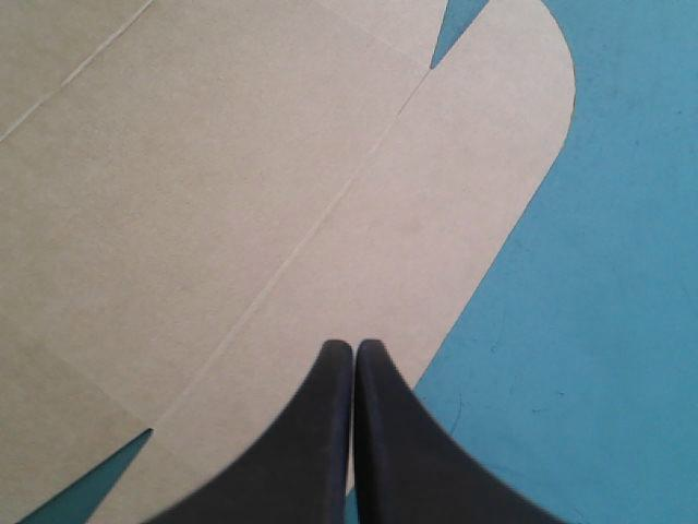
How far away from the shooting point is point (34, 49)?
0.342 metres

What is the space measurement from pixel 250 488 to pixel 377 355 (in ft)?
0.157

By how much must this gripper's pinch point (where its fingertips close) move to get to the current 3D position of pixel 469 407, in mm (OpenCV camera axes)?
(64, 60, 170)

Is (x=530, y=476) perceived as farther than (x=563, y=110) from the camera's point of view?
No

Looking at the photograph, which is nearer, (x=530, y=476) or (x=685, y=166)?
(x=530, y=476)

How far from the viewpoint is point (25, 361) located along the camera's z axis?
27.8cm

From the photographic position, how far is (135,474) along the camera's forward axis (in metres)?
0.265

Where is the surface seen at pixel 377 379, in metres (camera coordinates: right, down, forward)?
(0.006, 0.026, 0.098)

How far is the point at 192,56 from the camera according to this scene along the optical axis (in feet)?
1.157

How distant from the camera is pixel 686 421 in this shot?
0.302 m

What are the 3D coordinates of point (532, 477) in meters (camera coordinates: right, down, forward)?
(0.096, 0.126, 0.283)

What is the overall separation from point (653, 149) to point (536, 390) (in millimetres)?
188

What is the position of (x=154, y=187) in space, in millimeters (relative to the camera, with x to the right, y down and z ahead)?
(-114, -29, 318)

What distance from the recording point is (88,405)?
0.273 meters

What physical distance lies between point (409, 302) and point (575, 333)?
9.8cm

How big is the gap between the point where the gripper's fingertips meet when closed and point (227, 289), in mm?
190

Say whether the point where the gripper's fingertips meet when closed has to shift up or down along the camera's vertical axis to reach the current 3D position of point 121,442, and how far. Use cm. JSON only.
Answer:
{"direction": "down", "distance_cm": 7.0}

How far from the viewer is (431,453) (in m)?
0.076

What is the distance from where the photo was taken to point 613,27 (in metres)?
0.400

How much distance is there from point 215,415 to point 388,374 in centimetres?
20.1

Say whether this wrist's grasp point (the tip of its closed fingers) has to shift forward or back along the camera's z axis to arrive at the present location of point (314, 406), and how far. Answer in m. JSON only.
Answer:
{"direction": "back", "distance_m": 0.034}

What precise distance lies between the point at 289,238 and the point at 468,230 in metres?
0.109

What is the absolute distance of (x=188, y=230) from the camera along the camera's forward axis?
31.0 centimetres

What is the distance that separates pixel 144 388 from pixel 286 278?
3.61 inches
